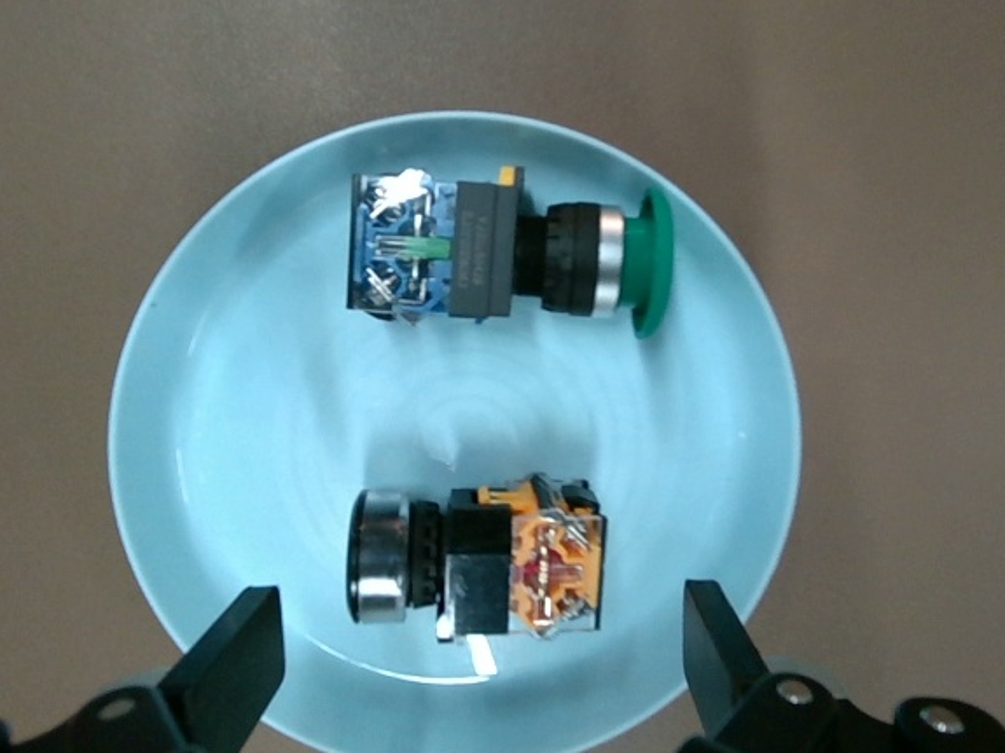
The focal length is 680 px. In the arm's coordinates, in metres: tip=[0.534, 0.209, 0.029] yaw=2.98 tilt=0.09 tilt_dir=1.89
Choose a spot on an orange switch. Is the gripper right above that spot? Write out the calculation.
Orange switch: pixel (483, 563)
Where the gripper would land: (488, 574)
Offset right in the image ≈ -0.001 m
Offset up in the image ≈ 0.003 m
Image right, in the arm's axes = (cos(yaw), sin(yaw)) = (cos(2.98), sin(2.98)) = (-0.987, 0.161)
Image up, in the arm's axes = (-sin(yaw), cos(yaw)) = (-0.161, -0.987)
Move = offset right * image right + offset up * image up = -0.001 * (-0.987, 0.161) + 0.003 * (-0.161, -0.987) = (0.001, -0.003) m
New position = tip + move = (0.534, 0.209) + (0.001, -0.003) = (0.535, 0.206) m
Distance to move = sqrt(0.001^2 + (-0.003)^2) = 0.003 m
Lined up (within 0.02 m)? 0.003 < 0.02, so yes
